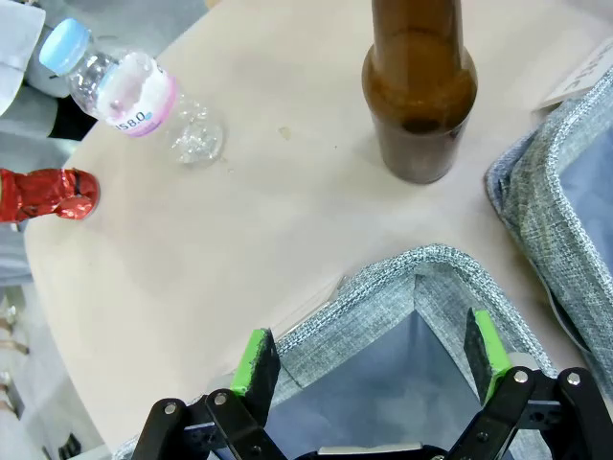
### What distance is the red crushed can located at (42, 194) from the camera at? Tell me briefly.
26.8 cm or so.

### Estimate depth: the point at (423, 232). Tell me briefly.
Close to 23.6 cm.

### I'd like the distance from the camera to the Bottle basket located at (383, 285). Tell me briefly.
16.8 cm or so.

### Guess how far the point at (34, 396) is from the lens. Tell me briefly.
It's roughly 125.5 cm from the lens.

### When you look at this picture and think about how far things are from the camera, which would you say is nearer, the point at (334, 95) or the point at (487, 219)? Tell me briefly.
The point at (487, 219) is the nearer one.

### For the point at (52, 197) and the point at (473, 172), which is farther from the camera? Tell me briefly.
The point at (52, 197), it's more distant.

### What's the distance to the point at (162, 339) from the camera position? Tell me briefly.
28.9 cm from the camera.

